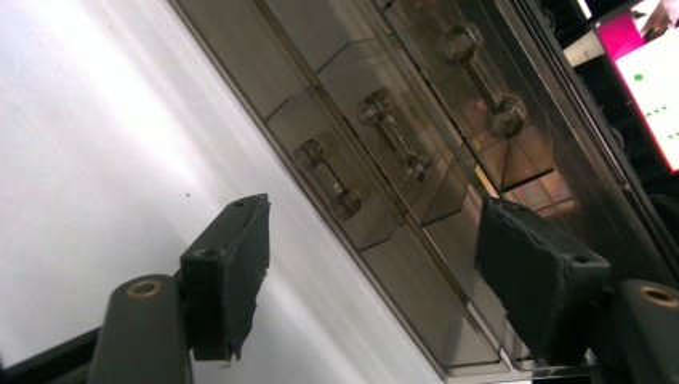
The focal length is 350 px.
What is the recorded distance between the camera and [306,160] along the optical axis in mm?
135

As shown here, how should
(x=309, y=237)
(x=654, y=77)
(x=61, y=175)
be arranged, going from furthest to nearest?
(x=654, y=77), (x=309, y=237), (x=61, y=175)

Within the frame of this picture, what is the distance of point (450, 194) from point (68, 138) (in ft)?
0.397

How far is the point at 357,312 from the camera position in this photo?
0.484ft

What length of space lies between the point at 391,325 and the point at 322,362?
0.045 m

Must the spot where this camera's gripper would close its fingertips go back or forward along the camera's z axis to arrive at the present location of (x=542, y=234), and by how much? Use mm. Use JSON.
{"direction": "back", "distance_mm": 38}

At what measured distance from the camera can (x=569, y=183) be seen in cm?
10.7

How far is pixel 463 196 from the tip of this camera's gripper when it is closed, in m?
0.038

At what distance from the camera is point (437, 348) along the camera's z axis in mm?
161

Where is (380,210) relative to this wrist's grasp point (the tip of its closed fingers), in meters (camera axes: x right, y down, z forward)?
(0.008, 0.001, 0.030)

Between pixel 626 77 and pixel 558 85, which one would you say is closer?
pixel 558 85

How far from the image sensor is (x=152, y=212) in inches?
4.13

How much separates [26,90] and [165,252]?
5.7cm

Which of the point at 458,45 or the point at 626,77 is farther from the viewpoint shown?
the point at 626,77

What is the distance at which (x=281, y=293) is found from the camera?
12.5cm

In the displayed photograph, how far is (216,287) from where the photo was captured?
61 mm

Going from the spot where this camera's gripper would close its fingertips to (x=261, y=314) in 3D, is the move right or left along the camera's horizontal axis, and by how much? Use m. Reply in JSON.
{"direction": "left", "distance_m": 0.035}

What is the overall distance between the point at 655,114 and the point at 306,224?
1603 mm

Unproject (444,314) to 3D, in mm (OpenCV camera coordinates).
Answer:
(46, 53, 151)

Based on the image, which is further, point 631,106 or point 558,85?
point 631,106

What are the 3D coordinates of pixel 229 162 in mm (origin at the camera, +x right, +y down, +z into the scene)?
(-42, -11, 133)

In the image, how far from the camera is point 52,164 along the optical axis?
91mm

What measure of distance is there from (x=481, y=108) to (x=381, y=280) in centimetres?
8.9

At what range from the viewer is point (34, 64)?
9.8cm

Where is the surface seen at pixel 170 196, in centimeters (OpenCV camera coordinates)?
(-5.4, 0.1, 11.1)

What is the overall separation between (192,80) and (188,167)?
39mm

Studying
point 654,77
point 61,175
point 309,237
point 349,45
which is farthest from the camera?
point 654,77
